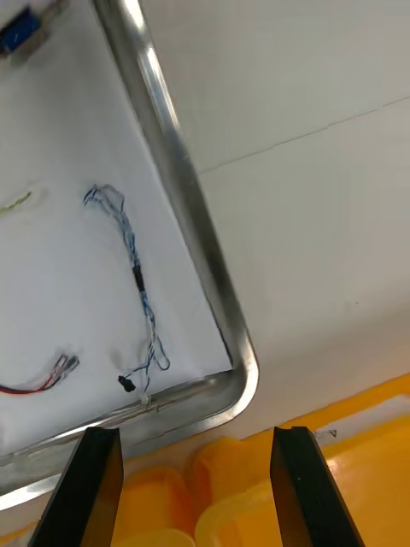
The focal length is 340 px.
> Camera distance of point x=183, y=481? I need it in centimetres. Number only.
28.0
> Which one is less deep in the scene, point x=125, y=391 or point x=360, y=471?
point x=125, y=391
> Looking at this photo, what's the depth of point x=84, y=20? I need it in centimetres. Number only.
21.7
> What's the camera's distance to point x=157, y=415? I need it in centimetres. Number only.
25.8
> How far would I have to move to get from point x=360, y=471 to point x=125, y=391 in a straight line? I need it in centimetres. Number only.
22.7
